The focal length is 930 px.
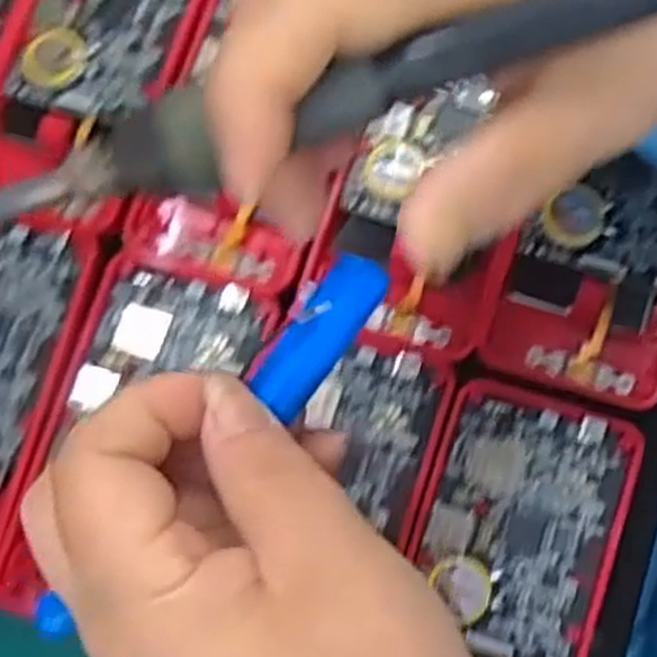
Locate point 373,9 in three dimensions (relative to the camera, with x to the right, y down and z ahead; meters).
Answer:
(0.009, -0.060, 0.175)

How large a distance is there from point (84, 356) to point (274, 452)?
0.475ft

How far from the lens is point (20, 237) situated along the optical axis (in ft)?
1.104

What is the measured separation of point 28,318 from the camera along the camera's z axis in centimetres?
33.0

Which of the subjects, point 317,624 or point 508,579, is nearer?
point 317,624

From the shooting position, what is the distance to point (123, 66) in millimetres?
341

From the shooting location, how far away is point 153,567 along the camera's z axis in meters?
0.179

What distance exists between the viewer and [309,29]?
173 mm

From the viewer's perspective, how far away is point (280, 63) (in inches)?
6.86

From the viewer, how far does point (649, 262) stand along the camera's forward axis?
303 mm

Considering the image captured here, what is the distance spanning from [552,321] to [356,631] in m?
0.159

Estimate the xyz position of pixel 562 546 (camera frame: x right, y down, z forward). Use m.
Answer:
(0.075, 0.070, 0.291)

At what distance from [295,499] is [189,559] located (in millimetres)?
25

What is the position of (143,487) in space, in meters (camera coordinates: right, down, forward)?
(-0.037, 0.032, 0.191)

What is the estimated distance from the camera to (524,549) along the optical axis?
0.292m

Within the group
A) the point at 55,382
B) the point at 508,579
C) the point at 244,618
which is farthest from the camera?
the point at 55,382

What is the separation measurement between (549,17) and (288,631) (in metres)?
0.127

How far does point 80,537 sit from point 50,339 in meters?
0.154

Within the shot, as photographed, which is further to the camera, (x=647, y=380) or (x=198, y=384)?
(x=647, y=380)

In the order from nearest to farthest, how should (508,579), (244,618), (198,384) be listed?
(244,618) → (198,384) → (508,579)

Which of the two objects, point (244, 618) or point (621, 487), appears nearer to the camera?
point (244, 618)

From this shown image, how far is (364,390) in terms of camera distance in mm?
309

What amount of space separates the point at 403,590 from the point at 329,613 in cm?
1.8
